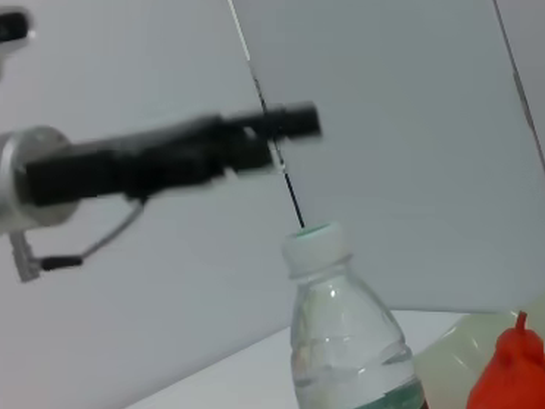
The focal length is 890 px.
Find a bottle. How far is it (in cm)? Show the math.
Location: (357, 387)
Edge pixels: (294, 379), (406, 345)
Apparent size = sqrt((406 - 294)**2 + (379 - 345)**2) = 117 px
True size ~ 5.7 cm
Depth = focal length * true size / apparent size = 890 * 5.7 / 117 = 43.4 cm
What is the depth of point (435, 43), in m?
0.78
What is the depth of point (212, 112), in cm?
99.8
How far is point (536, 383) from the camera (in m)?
0.49
